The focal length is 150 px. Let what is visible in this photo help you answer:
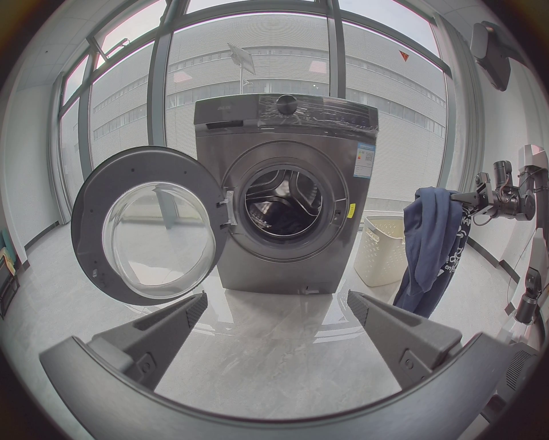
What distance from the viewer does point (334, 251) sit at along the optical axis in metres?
0.57

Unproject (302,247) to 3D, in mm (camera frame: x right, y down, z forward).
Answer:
(111, 107, 568)

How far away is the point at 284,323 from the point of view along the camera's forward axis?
1.869 feet

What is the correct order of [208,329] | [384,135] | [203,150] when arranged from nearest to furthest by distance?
[203,150], [208,329], [384,135]

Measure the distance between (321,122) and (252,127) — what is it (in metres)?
0.20

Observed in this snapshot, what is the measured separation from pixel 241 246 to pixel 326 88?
127.6 cm

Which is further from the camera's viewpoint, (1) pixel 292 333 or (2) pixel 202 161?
(1) pixel 292 333

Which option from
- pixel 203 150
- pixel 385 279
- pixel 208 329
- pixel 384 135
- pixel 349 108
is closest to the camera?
pixel 349 108

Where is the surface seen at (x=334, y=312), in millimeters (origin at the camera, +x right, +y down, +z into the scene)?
(288, 443, 605)

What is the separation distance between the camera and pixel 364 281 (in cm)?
74.7

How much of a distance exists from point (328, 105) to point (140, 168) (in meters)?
0.51

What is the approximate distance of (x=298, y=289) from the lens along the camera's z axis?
67.5cm

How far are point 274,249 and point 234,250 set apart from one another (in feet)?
0.54

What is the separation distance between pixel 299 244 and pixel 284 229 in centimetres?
12.9

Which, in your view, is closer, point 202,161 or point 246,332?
point 202,161

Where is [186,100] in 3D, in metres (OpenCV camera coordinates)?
(-0.748, -1.002, 0.931)

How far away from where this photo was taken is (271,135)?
39.8 centimetres

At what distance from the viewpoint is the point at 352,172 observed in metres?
0.43

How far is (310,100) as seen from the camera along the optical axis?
0.35 meters

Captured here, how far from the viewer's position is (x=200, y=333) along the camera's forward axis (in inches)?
19.36

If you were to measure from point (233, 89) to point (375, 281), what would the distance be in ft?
5.38

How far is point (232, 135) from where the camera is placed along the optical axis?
1.319 ft

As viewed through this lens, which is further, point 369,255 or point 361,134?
point 369,255
